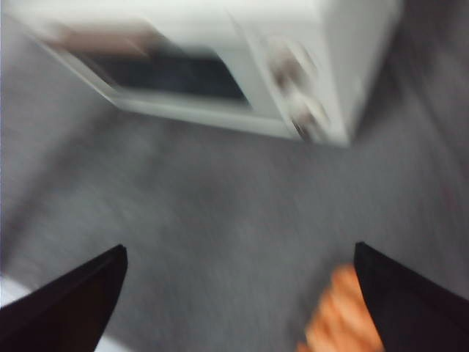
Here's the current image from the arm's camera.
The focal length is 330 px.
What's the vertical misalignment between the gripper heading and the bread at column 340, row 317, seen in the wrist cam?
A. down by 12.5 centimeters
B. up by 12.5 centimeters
A.
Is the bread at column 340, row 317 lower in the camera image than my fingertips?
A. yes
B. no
A.
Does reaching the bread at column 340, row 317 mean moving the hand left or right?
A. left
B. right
B.
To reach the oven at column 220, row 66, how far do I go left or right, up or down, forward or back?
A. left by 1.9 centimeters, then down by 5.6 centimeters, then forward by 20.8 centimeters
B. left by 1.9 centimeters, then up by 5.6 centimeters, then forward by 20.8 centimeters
B.
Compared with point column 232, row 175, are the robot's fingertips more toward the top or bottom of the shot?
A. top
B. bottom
B.
